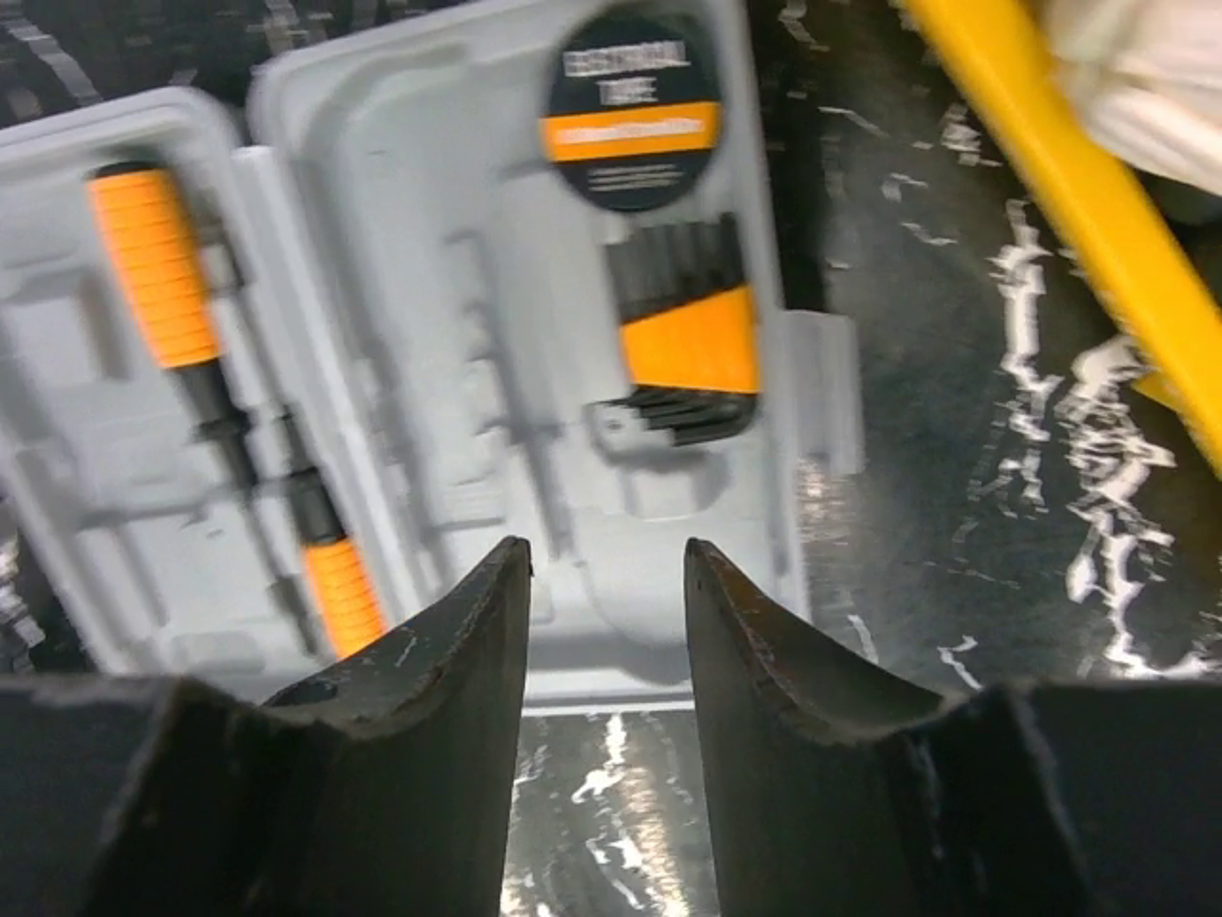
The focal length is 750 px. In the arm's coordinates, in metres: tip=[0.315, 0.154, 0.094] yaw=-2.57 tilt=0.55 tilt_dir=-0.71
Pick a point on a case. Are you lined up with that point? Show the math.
Case: pixel (422, 272)
Spot straight below the gripper: (656, 450)
Error right in the picture ≈ -0.067 m
Error up in the picture ≈ 0.049 m
Picture right, in the arm's axes = (cos(yaw), sin(yaw)) = (cos(-2.57), sin(-2.57)) = (-0.841, -0.541)
Picture up, in the arm's axes = (-sin(yaw), cos(yaw)) = (0.541, -0.841)
Move = error right × picture right + error up × picture up = -0.067 × (-0.841, -0.541) + 0.049 × (0.541, -0.841) = (0.083, -0.005) m
Target = tip + move = (0.315, 0.154) + (0.083, -0.005) = (0.398, 0.149) m
Distance to move = √(0.083² + (-0.005)²) = 0.083 m
Lined up (within 0.02 m)? 0.083 ≥ 0.02, so no
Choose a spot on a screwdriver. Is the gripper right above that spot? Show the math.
Screwdriver: pixel (134, 195)
Spot straight below the gripper: (656, 450)
Error right in the picture ≈ -0.141 m
Error up in the picture ≈ 0.071 m
Picture right, in the arm's axes = (cos(yaw), sin(yaw)) = (cos(-2.57), sin(-2.57)) = (-0.841, -0.541)
Picture up, in the arm's axes = (-sin(yaw), cos(yaw)) = (0.541, -0.841)
Move = error right × picture right + error up × picture up = -0.141 × (-0.841, -0.541) + 0.071 × (0.541, -0.841) = (0.157, 0.017) m
Target = tip + move = (0.315, 0.154) + (0.157, 0.017) = (0.472, 0.171) m
Distance to move = √(0.157² + 0.017²) = 0.158 m
Lined up (within 0.02 m)? 0.158 ≥ 0.02, so no
